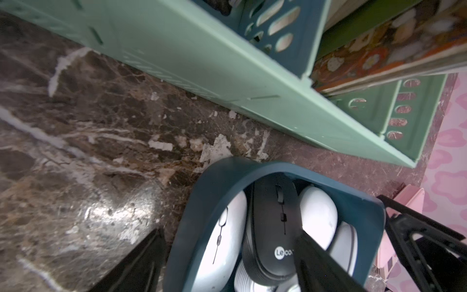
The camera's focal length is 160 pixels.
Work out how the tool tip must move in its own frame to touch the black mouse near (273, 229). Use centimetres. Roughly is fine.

4 centimetres to the right; 4 centimetres down; 4 centimetres forward

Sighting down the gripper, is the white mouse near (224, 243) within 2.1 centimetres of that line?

no

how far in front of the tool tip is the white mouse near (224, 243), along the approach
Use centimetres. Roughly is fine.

3 centimetres

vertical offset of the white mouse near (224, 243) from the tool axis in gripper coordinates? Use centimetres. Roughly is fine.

5 centimetres down

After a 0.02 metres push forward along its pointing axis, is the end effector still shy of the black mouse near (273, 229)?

yes

